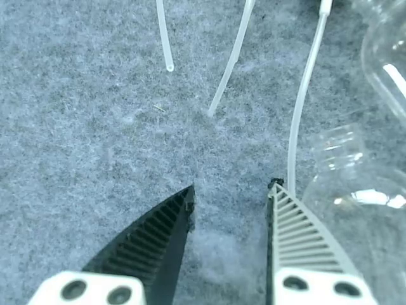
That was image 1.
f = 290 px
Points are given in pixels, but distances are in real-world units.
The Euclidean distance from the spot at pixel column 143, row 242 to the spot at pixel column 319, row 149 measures 0.086 metres.
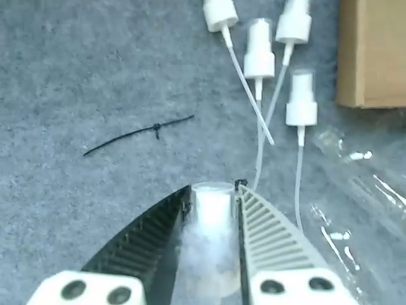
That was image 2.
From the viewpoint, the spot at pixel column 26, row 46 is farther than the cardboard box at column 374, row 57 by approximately 0.036 metres.
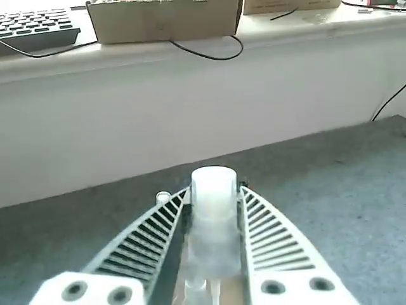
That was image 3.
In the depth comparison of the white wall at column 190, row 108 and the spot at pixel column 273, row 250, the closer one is the spot at pixel column 273, row 250.
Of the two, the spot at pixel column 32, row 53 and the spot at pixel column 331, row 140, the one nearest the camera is the spot at pixel column 32, row 53.
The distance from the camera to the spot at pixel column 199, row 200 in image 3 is 0.126 metres.
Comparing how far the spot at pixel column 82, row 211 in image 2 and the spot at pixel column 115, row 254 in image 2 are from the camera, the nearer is the spot at pixel column 115, row 254 in image 2.
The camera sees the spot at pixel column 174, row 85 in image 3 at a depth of 0.465 metres.
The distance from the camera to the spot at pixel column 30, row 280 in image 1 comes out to 0.149 metres.
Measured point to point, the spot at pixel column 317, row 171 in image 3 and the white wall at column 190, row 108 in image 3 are 0.283 metres apart.
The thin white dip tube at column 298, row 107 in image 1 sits 0.133 metres from the camera.
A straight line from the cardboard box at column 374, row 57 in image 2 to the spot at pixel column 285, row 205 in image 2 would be 0.135 metres long.
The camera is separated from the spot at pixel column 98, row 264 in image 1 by 0.085 metres.
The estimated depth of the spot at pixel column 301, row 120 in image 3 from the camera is 0.622 metres.
